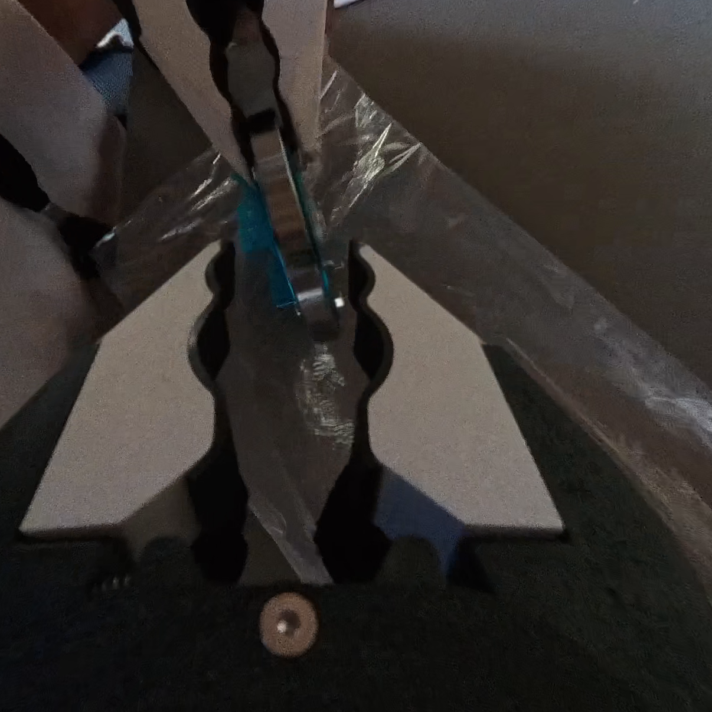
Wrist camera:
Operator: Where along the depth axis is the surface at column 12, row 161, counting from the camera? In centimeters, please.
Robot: 19.0 centimeters
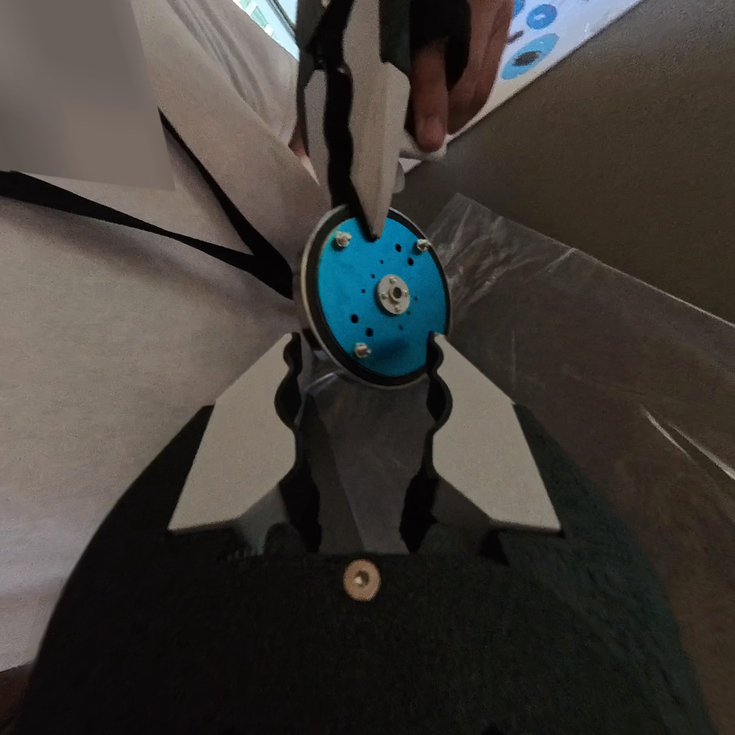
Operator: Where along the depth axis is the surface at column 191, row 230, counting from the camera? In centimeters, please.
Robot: 21.1 centimeters
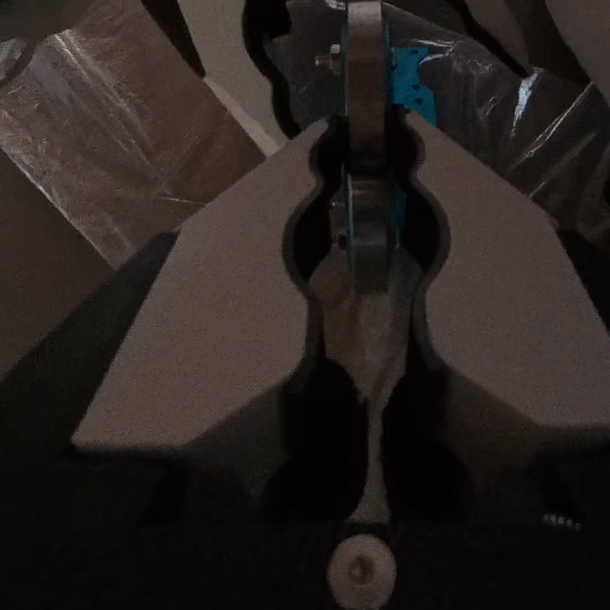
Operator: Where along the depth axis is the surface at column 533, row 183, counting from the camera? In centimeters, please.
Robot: 20.2 centimeters
